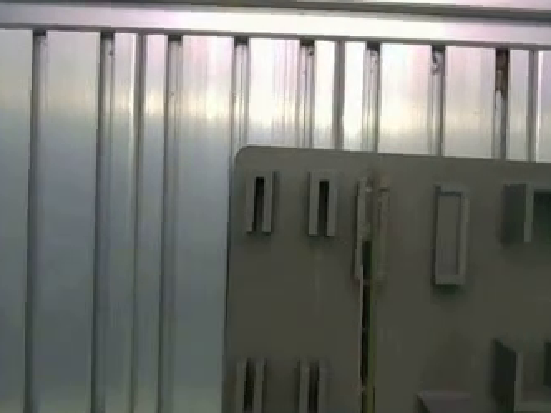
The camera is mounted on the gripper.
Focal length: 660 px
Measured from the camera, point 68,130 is 399 mm away.
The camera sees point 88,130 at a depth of 399 mm.
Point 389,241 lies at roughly 386 mm from the camera.
